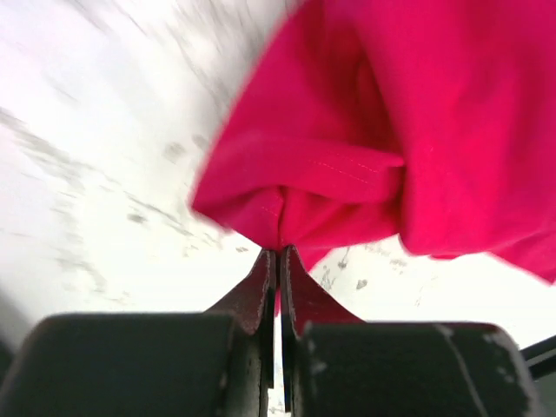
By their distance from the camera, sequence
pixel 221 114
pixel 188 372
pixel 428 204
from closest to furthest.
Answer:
pixel 188 372 < pixel 428 204 < pixel 221 114

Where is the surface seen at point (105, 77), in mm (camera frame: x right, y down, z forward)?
(-121, -90, 231)

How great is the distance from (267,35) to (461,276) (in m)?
0.245

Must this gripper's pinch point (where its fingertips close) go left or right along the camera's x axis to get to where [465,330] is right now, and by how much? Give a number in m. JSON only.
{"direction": "right", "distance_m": 0.019}

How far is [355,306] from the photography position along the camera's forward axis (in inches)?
11.53

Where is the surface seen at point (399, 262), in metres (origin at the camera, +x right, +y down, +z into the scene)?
(0.096, 0.044, 0.281)

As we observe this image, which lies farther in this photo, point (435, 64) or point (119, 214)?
point (119, 214)

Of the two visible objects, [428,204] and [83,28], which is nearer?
[428,204]

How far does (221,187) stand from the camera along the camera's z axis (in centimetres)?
18.1

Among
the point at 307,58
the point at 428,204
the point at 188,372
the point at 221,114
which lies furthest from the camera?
the point at 221,114

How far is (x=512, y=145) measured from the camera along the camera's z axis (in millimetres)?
194

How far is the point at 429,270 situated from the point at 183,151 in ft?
0.719

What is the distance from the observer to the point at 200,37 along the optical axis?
22.5 cm

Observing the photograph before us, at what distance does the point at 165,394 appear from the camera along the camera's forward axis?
1.15 inches

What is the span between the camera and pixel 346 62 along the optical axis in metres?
0.203

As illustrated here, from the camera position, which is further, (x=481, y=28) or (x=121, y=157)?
(x=121, y=157)

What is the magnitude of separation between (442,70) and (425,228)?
8.8 cm

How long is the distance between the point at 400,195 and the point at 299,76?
0.306 ft

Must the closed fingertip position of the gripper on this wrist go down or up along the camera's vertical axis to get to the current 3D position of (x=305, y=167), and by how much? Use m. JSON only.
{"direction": "up", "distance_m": 0.039}

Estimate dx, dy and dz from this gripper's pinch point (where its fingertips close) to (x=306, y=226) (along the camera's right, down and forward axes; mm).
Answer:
(13, -10, 20)

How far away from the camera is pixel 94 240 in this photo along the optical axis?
10.53 inches

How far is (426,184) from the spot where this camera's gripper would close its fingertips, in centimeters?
9.1

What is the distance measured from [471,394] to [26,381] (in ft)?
0.129

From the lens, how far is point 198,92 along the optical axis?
235 mm

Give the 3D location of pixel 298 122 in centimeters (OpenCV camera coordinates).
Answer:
(0.9, -5.1, 19.7)

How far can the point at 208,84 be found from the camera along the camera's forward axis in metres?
0.234

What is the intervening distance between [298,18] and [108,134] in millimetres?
153
